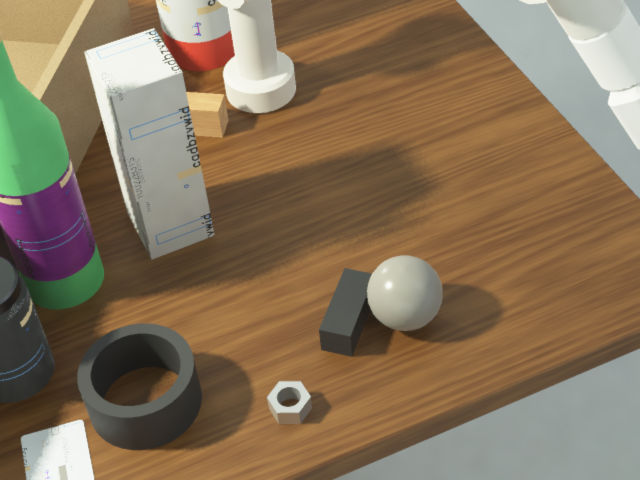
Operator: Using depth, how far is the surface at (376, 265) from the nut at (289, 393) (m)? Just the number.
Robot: 0.169
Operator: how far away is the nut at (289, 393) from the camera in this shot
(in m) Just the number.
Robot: 1.034
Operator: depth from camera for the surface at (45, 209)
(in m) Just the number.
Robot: 1.037
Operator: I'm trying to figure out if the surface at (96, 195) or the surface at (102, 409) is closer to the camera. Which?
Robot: surface at (102, 409)
